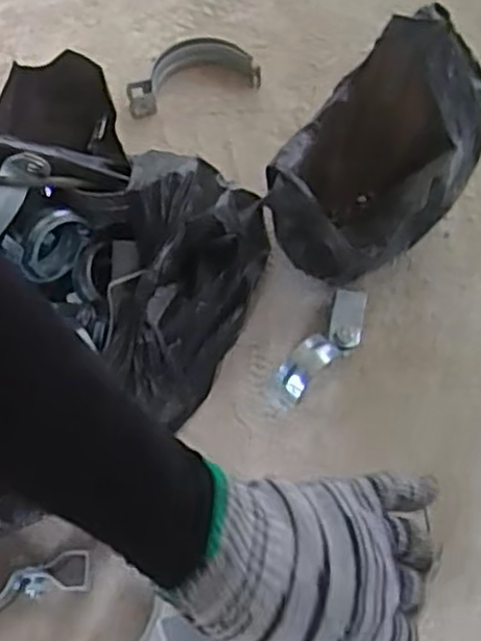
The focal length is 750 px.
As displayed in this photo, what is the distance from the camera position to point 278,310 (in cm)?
60.5

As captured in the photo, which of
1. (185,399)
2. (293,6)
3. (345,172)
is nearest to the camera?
(185,399)

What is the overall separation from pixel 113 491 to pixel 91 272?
0.27 meters

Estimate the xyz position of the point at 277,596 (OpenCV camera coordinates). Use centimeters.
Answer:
(1.8, 13.9, 38.1)

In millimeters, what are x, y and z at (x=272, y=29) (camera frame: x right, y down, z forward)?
(32, -292, 750)

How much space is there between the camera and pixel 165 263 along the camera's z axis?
0.52m

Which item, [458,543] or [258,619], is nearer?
[258,619]

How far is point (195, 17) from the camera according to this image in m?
0.75

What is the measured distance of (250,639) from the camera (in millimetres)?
383

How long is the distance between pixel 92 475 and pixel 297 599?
128mm

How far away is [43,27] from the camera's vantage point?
0.75 meters

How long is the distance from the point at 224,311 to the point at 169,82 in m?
0.27

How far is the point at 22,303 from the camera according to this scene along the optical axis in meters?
0.29

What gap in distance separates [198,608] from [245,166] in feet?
1.31

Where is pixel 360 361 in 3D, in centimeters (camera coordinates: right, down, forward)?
(9.1, 3.1, 57.4)

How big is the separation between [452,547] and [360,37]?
1.599 ft

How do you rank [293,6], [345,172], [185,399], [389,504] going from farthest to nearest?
[293,6], [345,172], [185,399], [389,504]

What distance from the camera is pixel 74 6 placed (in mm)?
768

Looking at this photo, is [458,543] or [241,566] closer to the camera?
[241,566]

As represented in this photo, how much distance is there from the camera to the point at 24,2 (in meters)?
0.77

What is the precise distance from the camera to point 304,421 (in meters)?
0.55

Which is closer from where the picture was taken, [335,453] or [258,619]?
[258,619]

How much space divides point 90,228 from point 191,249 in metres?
0.09
